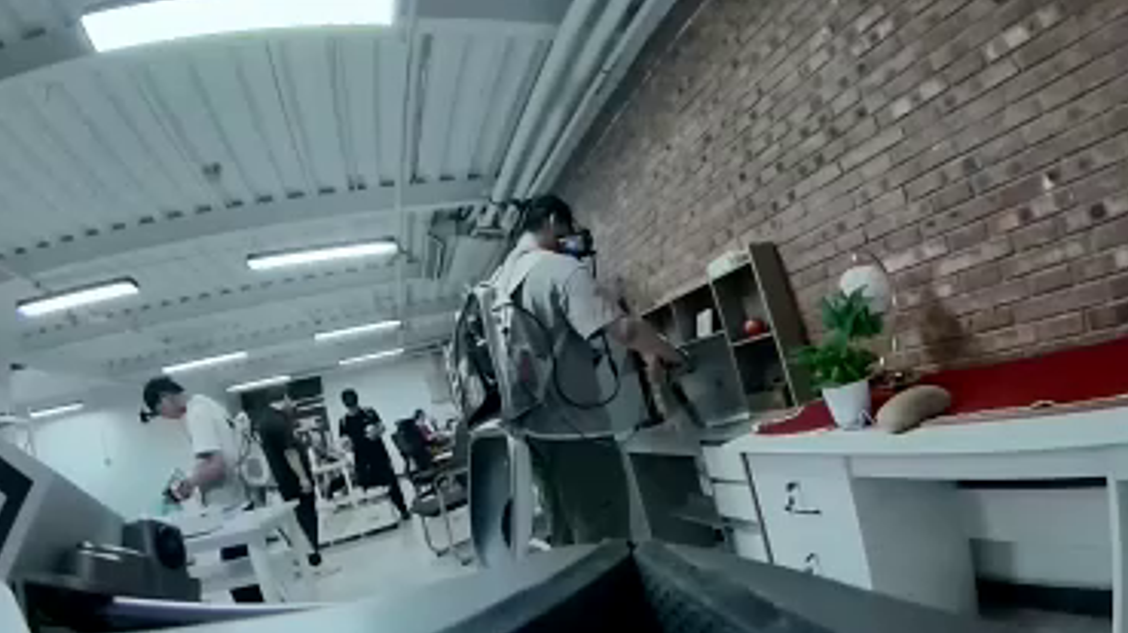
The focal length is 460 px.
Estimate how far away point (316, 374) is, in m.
4.26
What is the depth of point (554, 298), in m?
1.39
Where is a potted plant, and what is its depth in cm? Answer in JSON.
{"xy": [842, 365], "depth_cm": 93.5}
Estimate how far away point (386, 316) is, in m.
4.25
